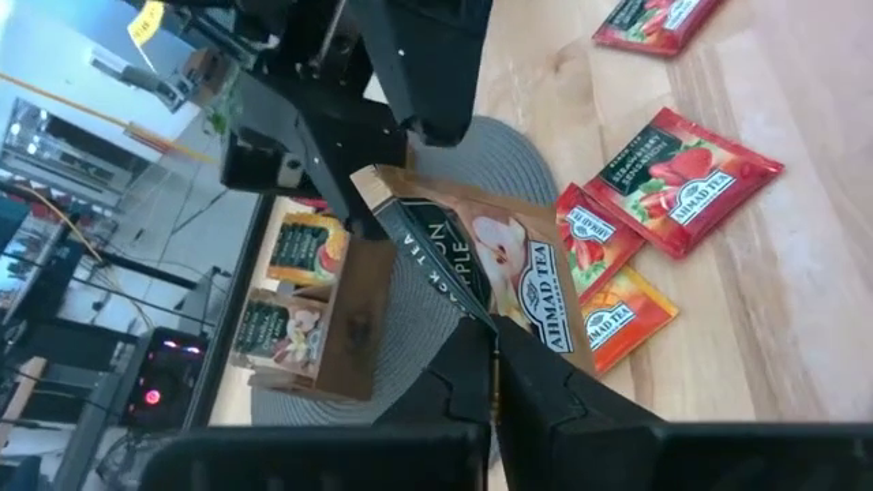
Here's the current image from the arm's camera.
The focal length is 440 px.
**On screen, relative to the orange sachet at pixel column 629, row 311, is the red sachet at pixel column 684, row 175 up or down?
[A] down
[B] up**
B

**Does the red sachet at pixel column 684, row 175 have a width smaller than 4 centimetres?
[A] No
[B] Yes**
A

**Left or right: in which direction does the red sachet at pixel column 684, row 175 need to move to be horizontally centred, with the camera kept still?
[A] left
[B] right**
A

